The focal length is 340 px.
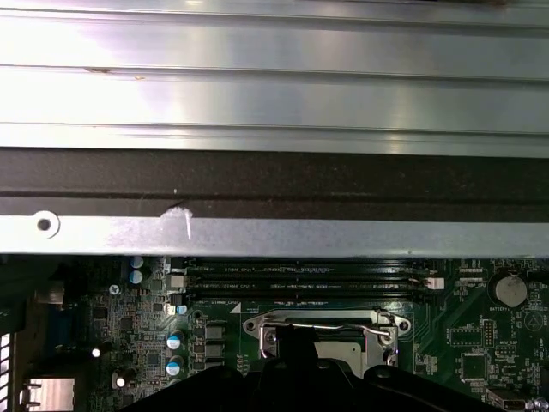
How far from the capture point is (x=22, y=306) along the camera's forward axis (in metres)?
0.171

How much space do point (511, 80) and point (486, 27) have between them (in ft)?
0.141

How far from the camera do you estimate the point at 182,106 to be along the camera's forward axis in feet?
0.791

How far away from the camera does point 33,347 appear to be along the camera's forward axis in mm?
177

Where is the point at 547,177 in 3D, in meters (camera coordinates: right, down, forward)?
(0.050, -0.006, 0.061)

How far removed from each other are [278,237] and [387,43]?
0.238m

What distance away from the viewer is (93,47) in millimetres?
235

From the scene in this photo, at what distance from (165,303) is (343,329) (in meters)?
0.108

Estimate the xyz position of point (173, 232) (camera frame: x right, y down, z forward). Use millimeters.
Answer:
(-18, 4, 59)

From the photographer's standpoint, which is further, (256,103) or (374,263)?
(256,103)

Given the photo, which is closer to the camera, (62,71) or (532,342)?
(532,342)

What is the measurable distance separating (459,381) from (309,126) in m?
0.193

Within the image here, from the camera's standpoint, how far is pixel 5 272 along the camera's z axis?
125mm

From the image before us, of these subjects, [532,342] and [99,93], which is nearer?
[532,342]

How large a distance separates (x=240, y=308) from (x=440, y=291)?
12.5cm

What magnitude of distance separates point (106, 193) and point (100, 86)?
8.65 inches

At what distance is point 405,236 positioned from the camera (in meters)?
0.061

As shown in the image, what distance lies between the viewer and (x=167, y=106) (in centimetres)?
24.1

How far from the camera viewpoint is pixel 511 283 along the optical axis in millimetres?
208

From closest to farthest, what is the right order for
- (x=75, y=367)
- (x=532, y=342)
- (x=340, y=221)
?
(x=340, y=221) < (x=75, y=367) < (x=532, y=342)

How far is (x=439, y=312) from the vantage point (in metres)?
0.211

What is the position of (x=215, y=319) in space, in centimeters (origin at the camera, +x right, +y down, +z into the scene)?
(-3.6, 6.6, 20.5)

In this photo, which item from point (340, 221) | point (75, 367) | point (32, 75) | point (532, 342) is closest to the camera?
point (340, 221)
